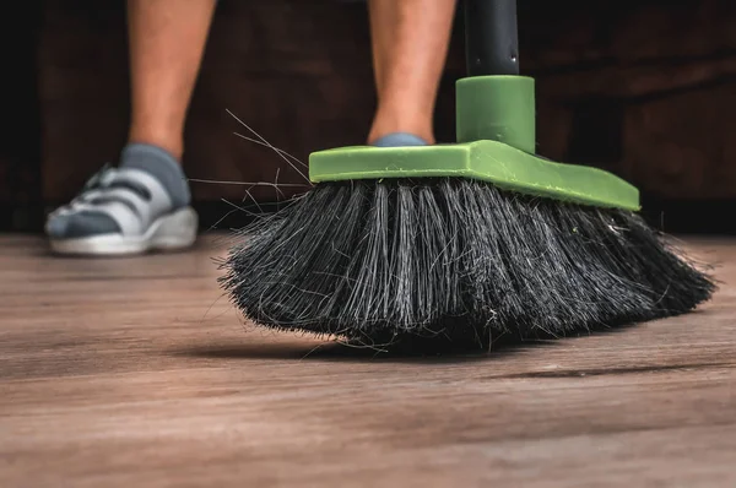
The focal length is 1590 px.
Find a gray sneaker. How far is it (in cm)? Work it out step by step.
Pixel: (122, 217)
Edge pixels: (47, 221), (195, 213)
Size in the image = √((195 - 47)² + (221 - 213)²) = 148 px
Physical size ≈ 19.7 cm
Depth = focal length × physical size / size in the image = 1590 × 19.7 / 148 = 211.6 cm
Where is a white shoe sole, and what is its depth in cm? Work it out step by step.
Pixel: (138, 244)
Edge pixels: (54, 251), (196, 227)
Size in the image = √((196 - 54)² + (251 - 227)²) = 144 px
Physical size ≈ 19.8 cm
Depth = focal length × physical size / size in the image = 1590 × 19.8 / 144 = 218.6 cm
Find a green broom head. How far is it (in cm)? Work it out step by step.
Pixel: (460, 242)
Edge pixels: (232, 249), (681, 253)
Size in the image = √((681 - 232)² + (253 - 249)²) = 449 px
Physical size ≈ 35.4 cm
Depth = focal length × physical size / size in the image = 1590 × 35.4 / 449 = 125.4 cm
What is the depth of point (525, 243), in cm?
126.9
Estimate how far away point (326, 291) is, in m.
1.234
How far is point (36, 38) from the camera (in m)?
2.790
